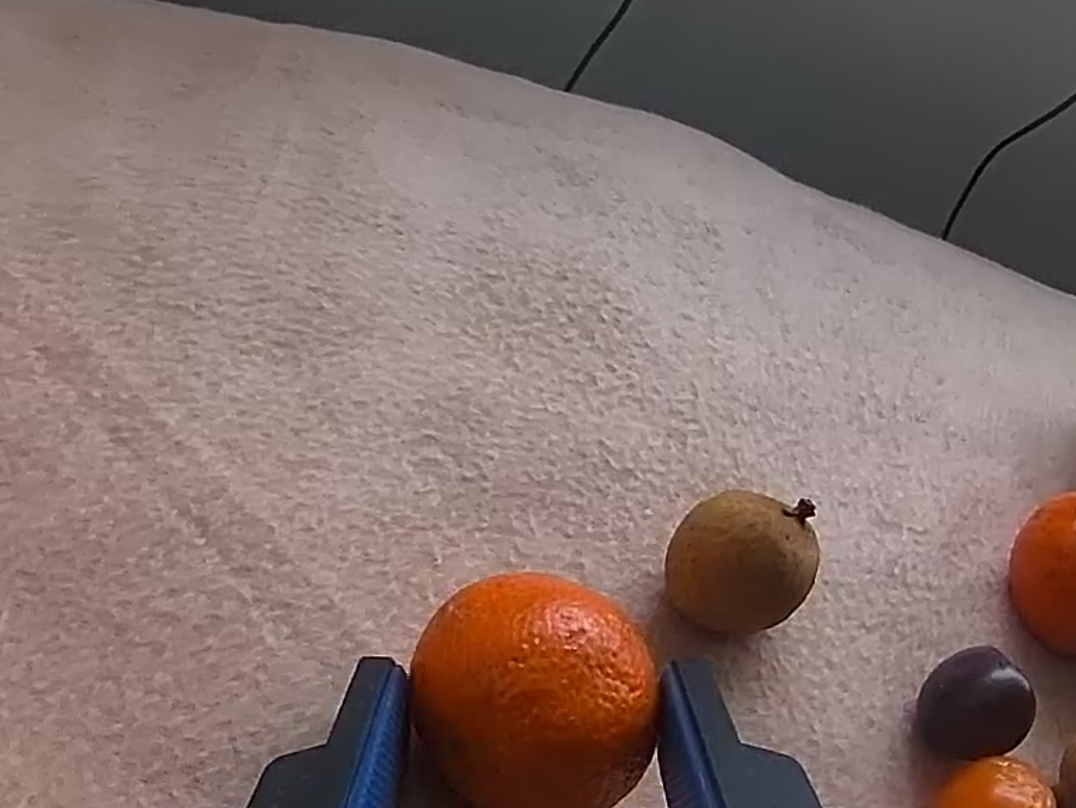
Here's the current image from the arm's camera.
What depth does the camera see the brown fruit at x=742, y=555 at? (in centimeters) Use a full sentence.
The depth of the brown fruit at x=742, y=555 is 14.7 centimeters.
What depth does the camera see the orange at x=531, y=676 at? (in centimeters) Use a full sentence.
The depth of the orange at x=531, y=676 is 10.8 centimeters.
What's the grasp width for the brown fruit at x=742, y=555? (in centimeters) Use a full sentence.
Edge to edge, the brown fruit at x=742, y=555 spans 2.8 centimeters.
